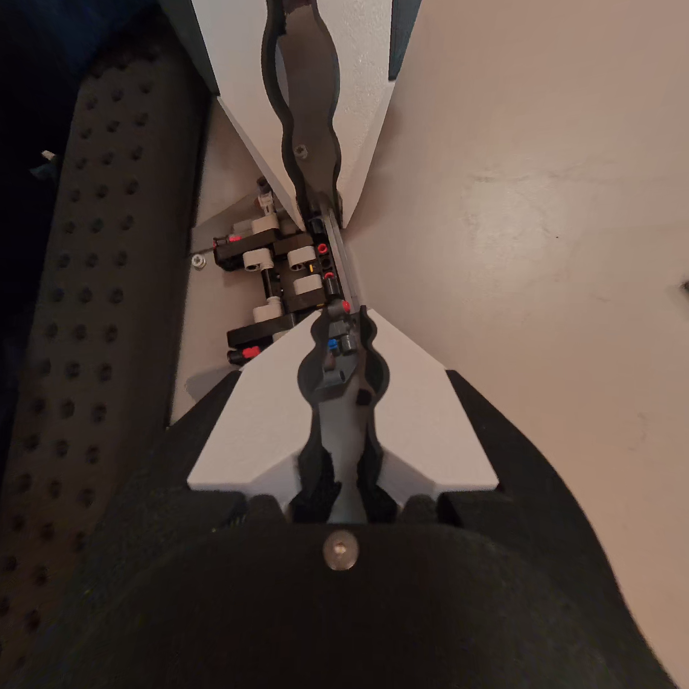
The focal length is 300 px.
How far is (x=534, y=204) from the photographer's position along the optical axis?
0.147 m

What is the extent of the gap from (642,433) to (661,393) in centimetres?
1.9

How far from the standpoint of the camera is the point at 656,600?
11.9 centimetres

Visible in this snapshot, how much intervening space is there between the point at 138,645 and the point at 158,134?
229mm

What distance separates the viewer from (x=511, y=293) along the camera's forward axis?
0.474ft

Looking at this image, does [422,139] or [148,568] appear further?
[422,139]

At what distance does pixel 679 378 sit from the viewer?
126mm

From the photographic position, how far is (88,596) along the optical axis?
0.157 ft

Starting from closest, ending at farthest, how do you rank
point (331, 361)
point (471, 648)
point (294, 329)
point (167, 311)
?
point (471, 648) → point (294, 329) → point (331, 361) → point (167, 311)

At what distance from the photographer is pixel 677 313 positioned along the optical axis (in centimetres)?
12.8

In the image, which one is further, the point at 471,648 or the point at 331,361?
the point at 331,361

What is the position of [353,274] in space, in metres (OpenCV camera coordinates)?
(0.005, -0.039, 0.164)

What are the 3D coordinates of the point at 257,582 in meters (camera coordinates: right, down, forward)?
(-0.013, 0.036, 0.046)

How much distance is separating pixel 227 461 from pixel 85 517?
15.6 cm

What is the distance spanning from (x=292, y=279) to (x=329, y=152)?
8.0cm

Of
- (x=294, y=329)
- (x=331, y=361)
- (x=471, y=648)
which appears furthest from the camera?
(x=331, y=361)

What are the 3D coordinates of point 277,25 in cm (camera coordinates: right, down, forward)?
(-2.4, -11.6, 10.8)

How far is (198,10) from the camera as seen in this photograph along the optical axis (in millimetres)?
99

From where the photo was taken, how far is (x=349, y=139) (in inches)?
4.89

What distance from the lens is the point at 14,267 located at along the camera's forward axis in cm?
19.9

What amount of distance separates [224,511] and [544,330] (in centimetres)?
14.6

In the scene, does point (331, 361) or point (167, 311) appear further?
point (167, 311)

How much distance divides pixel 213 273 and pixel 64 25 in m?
0.172
